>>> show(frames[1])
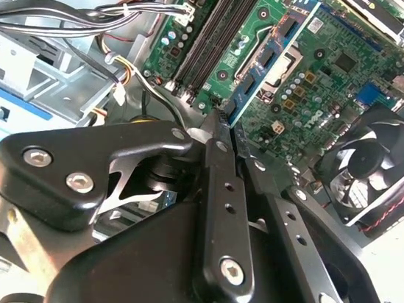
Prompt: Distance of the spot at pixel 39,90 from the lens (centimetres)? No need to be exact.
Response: ~21 centimetres

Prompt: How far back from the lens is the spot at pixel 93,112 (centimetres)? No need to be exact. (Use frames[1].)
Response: ~29 centimetres

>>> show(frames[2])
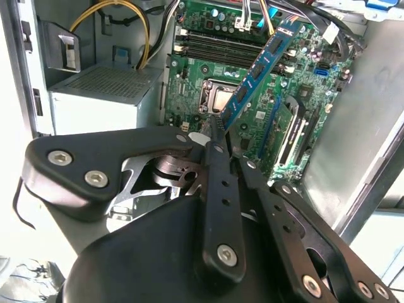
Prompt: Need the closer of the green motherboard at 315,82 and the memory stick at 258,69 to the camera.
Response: the memory stick

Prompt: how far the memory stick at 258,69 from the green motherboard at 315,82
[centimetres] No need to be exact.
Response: ~23 centimetres

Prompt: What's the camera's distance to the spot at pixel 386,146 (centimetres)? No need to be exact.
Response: ~23 centimetres

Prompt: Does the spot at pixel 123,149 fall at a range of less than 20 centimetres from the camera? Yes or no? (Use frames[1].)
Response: yes

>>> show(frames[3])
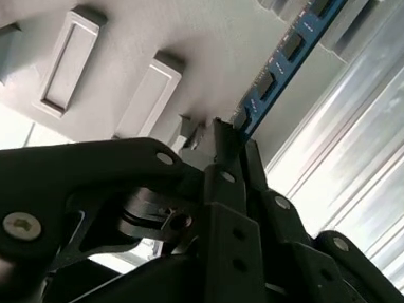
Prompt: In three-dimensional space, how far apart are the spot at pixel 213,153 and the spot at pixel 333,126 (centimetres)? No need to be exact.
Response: ~13 centimetres

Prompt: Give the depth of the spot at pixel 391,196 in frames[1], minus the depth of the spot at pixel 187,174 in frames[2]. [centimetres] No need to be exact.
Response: 11 centimetres

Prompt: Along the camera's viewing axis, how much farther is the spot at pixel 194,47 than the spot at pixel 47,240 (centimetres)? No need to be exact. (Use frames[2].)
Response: ~25 centimetres

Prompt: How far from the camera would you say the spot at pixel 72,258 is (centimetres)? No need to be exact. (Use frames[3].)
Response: ~10 centimetres

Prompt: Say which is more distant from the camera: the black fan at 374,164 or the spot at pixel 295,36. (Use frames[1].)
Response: the black fan at 374,164

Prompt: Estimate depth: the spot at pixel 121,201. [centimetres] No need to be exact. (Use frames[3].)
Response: ~11 centimetres

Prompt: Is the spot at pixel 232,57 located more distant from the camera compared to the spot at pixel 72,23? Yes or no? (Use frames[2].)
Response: yes

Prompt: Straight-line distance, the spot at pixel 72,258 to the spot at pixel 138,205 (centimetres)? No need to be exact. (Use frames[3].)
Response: ~2 centimetres

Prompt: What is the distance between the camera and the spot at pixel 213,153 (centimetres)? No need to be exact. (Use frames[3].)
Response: ~15 centimetres

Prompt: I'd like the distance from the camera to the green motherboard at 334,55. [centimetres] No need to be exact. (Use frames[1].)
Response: ~31 centimetres

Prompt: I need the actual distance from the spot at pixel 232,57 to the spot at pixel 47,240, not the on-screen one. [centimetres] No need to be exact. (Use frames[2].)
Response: ~31 centimetres

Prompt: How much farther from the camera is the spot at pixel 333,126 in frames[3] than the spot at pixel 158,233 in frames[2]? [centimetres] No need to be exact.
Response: 18 centimetres

